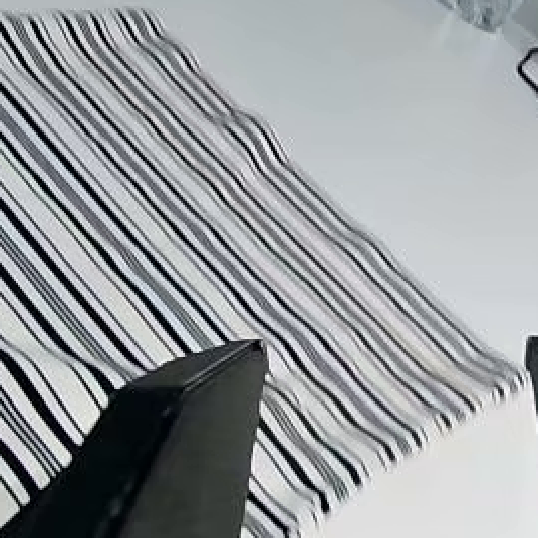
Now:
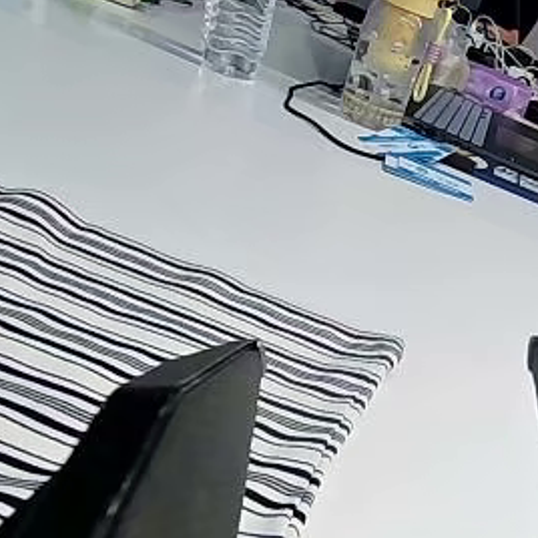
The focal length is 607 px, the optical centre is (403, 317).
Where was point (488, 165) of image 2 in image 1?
out of view
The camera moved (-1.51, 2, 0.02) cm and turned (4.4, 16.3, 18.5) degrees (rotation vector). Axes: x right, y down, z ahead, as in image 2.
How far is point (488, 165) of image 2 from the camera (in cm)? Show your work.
Match in image 1: out of view, so can't triangulate
Estimated depth ≈ 71.4 cm
